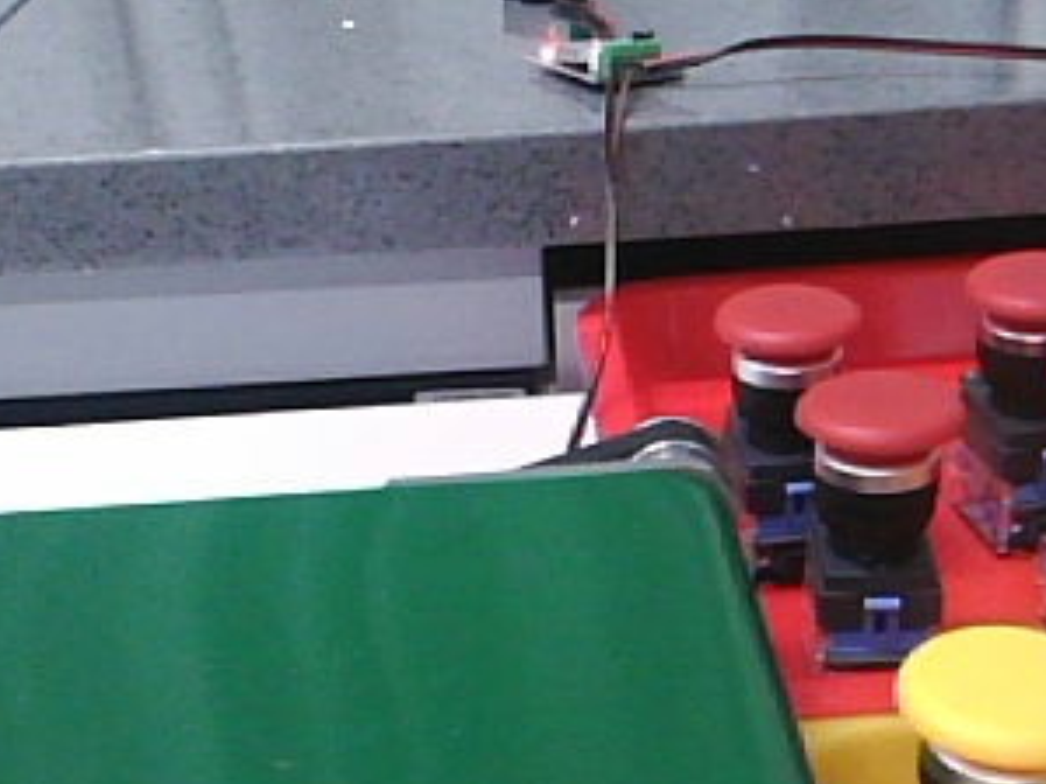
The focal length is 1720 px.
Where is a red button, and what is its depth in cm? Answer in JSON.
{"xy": [771, 320], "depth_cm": 44.5}
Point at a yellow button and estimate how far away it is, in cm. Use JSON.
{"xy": [1012, 701], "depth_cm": 29.2}
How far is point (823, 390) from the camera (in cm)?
40.3
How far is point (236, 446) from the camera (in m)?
0.578
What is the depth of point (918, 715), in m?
0.296
